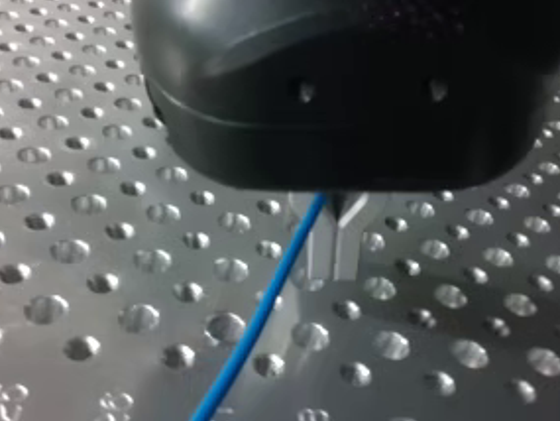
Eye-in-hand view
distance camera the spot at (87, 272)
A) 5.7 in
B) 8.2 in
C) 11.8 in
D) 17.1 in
A
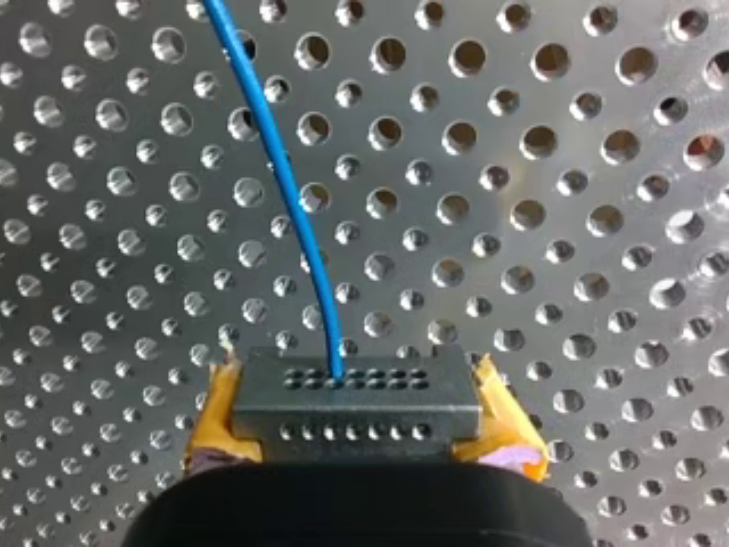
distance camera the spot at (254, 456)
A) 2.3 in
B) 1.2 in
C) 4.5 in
C
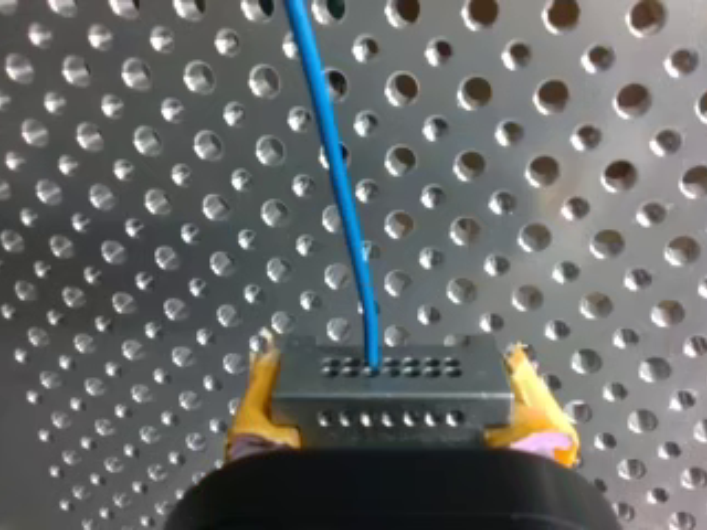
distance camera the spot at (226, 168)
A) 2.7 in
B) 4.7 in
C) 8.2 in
C
